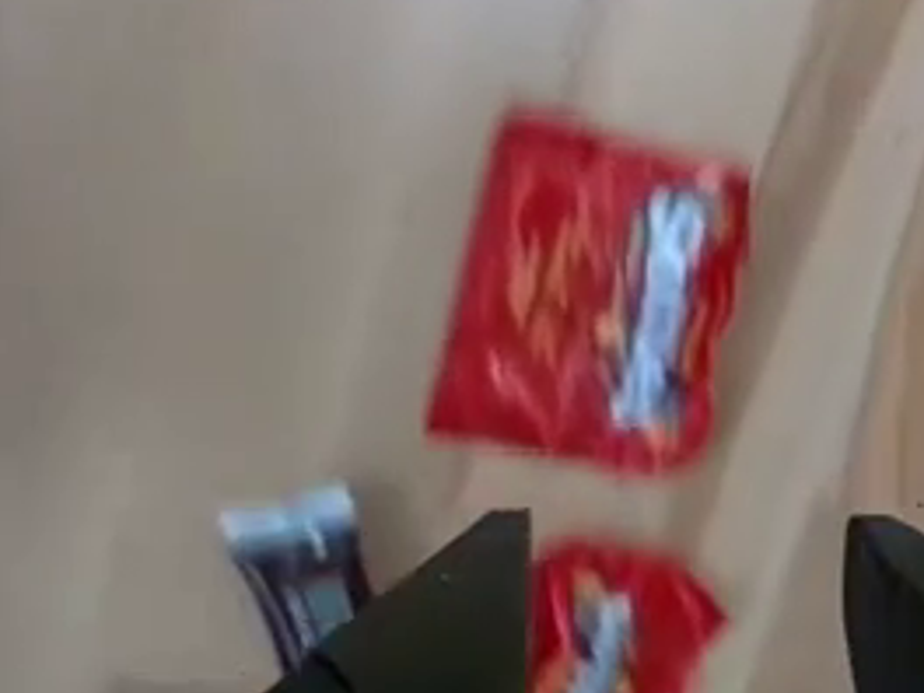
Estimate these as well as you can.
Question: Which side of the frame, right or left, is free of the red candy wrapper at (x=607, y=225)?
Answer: Left.

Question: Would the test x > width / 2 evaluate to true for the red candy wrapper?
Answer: Yes.

